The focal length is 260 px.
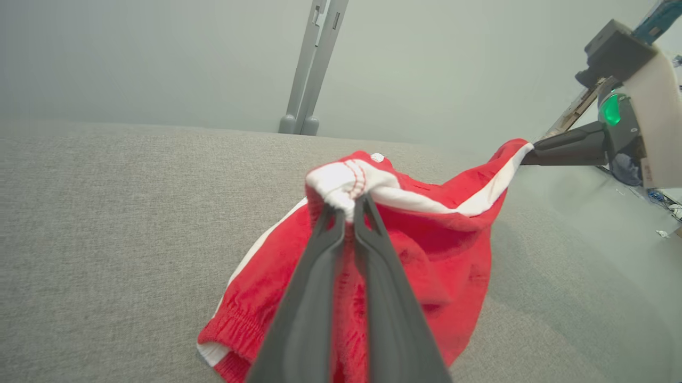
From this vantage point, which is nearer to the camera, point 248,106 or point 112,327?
point 112,327

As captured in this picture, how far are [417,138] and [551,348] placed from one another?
2.529 feet

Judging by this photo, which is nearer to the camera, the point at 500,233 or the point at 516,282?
the point at 516,282

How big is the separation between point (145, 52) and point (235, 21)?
0.594ft

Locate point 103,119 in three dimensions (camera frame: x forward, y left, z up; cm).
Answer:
(52.2, 49.3, 13.3)

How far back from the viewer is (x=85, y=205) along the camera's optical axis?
0.621ft

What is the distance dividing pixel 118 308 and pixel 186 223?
7.3 cm

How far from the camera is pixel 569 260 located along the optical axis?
1.249 feet

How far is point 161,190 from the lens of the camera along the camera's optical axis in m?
0.224

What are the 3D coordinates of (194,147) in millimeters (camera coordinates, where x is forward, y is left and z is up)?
(290, 164, 41)

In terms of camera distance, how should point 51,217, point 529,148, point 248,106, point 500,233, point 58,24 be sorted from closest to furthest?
point 51,217 < point 529,148 < point 500,233 < point 58,24 < point 248,106

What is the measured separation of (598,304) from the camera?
330mm

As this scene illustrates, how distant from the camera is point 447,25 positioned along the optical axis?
0.690 meters

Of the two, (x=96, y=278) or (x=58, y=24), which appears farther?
(x=58, y=24)

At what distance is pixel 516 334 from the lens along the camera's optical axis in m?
0.241

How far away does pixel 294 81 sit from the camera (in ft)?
2.108

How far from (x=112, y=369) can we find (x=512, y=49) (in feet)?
3.445

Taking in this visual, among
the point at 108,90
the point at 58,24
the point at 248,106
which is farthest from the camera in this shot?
the point at 248,106

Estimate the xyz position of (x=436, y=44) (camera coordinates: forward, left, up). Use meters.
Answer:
(0.718, -0.265, 0.388)

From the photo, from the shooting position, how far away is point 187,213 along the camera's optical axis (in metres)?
0.215

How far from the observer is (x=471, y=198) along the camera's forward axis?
0.708 ft

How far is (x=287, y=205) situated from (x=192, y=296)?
0.378 ft

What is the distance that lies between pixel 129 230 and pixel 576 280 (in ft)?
1.706
